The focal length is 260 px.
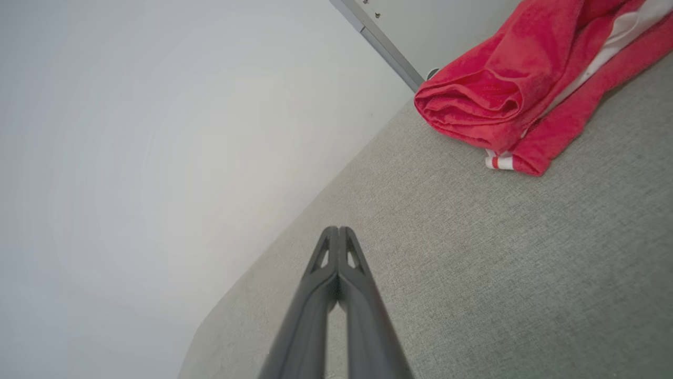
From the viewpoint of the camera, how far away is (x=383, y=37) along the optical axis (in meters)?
0.536

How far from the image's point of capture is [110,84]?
473mm

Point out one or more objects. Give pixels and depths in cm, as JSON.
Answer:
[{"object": "garment", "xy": [505, 89], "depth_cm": 17.5}]

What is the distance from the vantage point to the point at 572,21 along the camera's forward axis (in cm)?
15.3

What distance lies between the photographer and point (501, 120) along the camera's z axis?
6.68 inches

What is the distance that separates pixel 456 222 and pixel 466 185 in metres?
0.032

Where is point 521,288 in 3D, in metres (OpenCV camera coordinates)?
(0.101, 0.054, 0.140)

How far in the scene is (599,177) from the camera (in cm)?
13.6

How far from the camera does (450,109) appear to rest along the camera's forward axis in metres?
0.220

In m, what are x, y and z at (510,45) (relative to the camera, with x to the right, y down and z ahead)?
(0.122, -0.102, 0.177)

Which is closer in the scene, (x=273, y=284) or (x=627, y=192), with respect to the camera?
(x=627, y=192)

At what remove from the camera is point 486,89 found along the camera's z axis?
7.50 inches

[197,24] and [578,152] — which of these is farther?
[197,24]

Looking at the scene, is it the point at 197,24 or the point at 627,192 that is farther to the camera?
the point at 197,24

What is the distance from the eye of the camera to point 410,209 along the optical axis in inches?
9.20

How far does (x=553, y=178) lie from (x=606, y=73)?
0.075 m

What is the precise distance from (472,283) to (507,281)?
2.0 centimetres

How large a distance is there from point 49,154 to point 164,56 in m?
0.311
